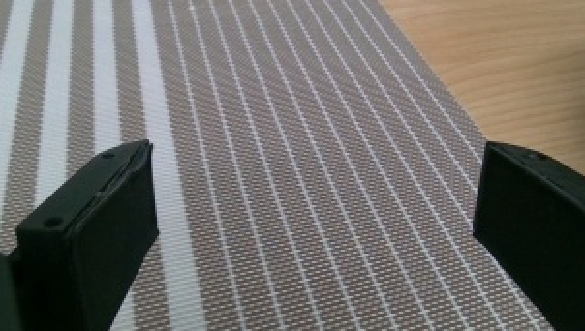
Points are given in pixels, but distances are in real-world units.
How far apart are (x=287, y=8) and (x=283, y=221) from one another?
15.7 centimetres

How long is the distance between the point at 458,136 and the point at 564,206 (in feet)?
0.472

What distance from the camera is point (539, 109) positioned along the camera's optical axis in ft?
0.775

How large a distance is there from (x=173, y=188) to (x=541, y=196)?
134mm

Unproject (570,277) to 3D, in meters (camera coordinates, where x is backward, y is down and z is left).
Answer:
(-0.075, 0.019, -0.048)

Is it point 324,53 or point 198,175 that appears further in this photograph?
point 324,53

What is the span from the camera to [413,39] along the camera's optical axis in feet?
0.863

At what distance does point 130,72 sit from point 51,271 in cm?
16.9

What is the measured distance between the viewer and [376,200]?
0.183 metres

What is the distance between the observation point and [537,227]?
3.24 inches

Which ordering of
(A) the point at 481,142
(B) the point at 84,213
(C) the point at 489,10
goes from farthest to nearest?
(C) the point at 489,10 > (A) the point at 481,142 > (B) the point at 84,213

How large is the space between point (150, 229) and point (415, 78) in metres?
0.188

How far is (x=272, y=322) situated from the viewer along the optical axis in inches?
5.75

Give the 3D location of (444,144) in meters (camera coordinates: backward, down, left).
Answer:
(-0.209, -0.011, -0.075)

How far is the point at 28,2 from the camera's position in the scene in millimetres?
241

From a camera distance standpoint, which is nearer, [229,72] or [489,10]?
[229,72]

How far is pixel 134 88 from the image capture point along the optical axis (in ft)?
0.679

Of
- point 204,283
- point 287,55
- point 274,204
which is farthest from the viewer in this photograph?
point 287,55

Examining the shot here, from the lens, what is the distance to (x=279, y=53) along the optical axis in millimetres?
237

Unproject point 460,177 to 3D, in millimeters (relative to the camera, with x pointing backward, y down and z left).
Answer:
(-196, 5, -77)

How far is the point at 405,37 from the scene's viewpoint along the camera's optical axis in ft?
0.861

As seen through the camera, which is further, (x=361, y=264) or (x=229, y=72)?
(x=229, y=72)

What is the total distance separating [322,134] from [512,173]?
0.390 feet
